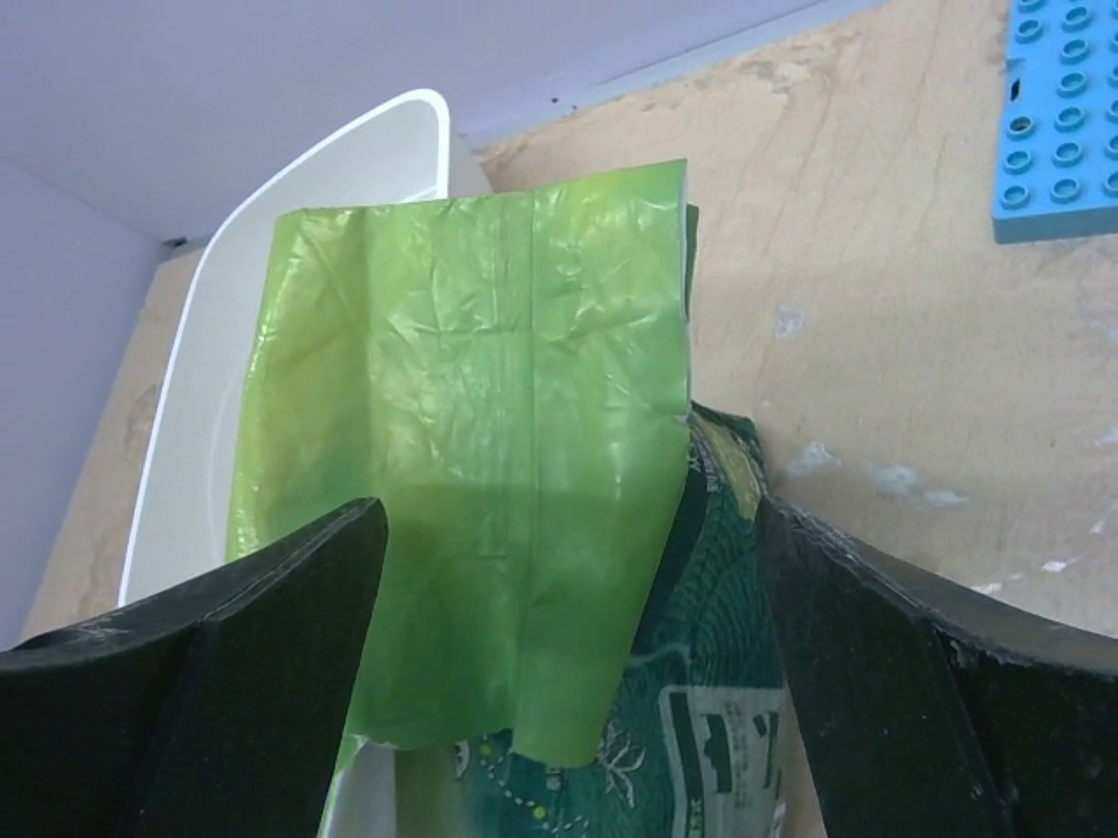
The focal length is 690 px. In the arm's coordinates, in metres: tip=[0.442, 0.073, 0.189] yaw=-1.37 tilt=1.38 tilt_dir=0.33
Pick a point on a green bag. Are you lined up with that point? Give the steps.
Green bag: pixel (472, 358)
Where the gripper would land, going straight down: (579, 518)
Error right in the image ≈ -0.015 m
Error up in the image ≈ 0.036 m
Image right, in the arm's axes = (cos(yaw), sin(yaw)) = (cos(-1.37), sin(-1.37)) = (0.199, -0.980)
Image up, in the arm's axes = (-sin(yaw), cos(yaw)) = (0.980, 0.199)
Move = error right × image right + error up × image up = -0.015 × (0.199, -0.980) + 0.036 × (0.980, 0.199) = (0.032, 0.022) m
Goal = tip + move = (0.442, 0.073) + (0.032, 0.022) = (0.474, 0.095) m
Length of the move = √(0.032² + 0.022²) = 0.039 m
Lined up (within 0.02 m)? 0.039 ≥ 0.02, so no
